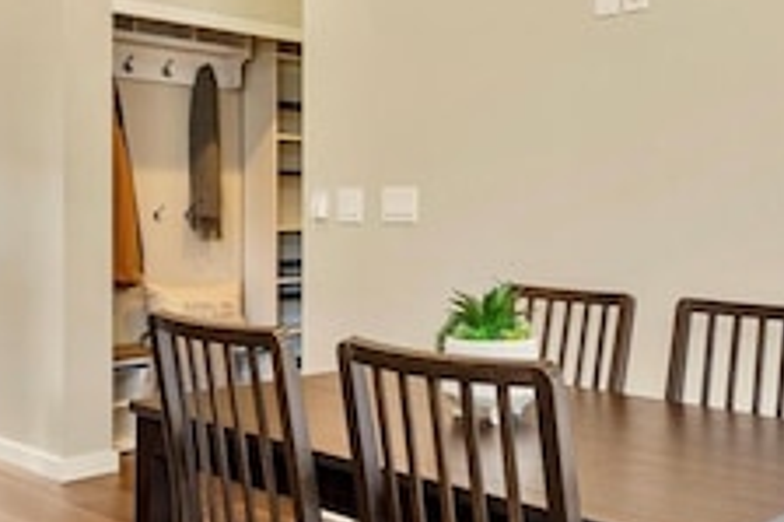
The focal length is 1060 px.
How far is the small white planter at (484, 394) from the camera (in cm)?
203.5
